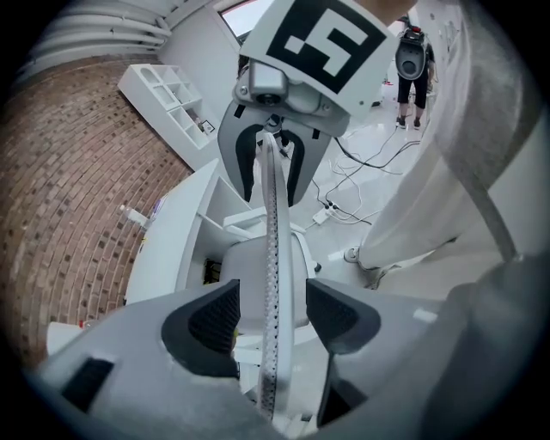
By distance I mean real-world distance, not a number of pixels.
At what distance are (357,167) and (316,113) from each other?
55.48 inches

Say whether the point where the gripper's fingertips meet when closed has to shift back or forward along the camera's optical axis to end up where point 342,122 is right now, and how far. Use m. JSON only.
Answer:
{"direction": "back", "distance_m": 0.021}

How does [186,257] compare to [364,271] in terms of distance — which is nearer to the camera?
[186,257]

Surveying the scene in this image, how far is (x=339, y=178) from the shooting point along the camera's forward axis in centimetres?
117.9

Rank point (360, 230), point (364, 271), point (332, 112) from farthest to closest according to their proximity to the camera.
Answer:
point (360, 230) → point (364, 271) → point (332, 112)

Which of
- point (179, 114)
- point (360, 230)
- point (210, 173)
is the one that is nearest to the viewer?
point (210, 173)

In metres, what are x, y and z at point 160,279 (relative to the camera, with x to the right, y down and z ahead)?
(-0.398, 0.218, 0.336)

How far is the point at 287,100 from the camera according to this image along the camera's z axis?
76 mm

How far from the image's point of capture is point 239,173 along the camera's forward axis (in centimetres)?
13.2

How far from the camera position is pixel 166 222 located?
55.4 centimetres

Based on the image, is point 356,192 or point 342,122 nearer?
point 342,122

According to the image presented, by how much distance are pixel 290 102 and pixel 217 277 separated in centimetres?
133.5

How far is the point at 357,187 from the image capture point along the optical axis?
40.80 inches

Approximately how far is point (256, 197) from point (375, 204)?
124.0cm

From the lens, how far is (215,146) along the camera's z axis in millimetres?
1164

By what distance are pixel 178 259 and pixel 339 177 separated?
1366 millimetres

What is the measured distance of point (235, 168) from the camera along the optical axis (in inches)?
5.07

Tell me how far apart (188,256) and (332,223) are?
954 mm

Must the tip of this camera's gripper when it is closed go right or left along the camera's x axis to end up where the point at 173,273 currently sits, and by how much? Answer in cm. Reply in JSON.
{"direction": "left", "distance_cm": 32.6}

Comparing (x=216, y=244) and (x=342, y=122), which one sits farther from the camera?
(x=216, y=244)

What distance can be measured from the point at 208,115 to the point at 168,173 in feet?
4.284

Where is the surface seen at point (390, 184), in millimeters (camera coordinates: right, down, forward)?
(1014, -288, 905)

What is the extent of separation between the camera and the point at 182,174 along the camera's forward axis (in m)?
1.236

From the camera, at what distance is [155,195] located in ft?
2.964

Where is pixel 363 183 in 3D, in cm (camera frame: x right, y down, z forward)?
(80.5, -30.5, 103.0)

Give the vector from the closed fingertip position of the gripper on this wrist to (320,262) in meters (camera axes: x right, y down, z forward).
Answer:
(0.315, 0.270, 0.753)

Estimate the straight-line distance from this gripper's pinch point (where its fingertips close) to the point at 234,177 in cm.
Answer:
11.4
